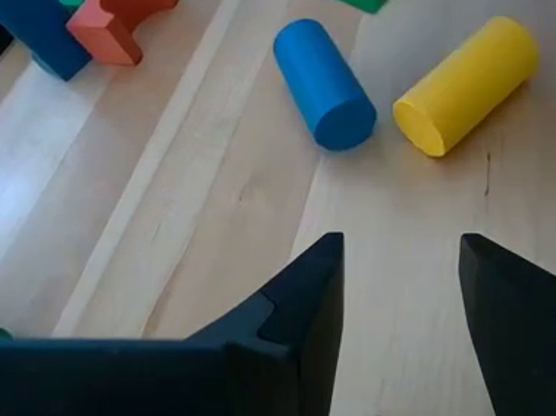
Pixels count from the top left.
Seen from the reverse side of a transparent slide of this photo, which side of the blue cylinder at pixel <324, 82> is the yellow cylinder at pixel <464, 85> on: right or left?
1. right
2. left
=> 2. left
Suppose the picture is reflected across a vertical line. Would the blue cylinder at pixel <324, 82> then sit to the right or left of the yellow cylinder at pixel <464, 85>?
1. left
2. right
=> 2. right
